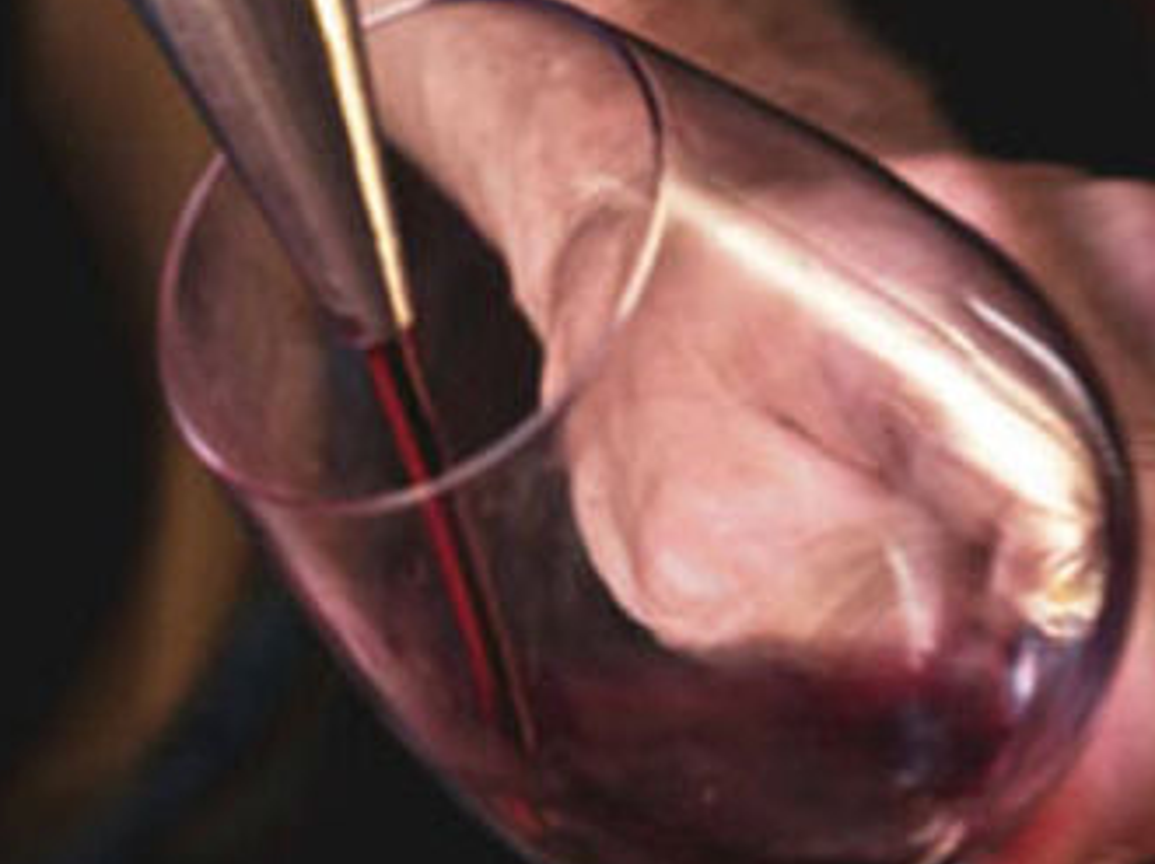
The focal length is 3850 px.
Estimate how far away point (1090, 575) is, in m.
0.460
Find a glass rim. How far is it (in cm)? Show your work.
Pixel: (575, 372)
Opposite edges: (232, 491), (645, 57)
Apparent span = √((645 − 232)² + (491 − 57)²) = 599 px
Actual span ≈ 6.7 cm
Distance = focal length × actual span / apparent span = 3850 × 6.7 / 599 = 43.1 cm
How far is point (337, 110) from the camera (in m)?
0.448
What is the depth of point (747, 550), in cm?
45.1
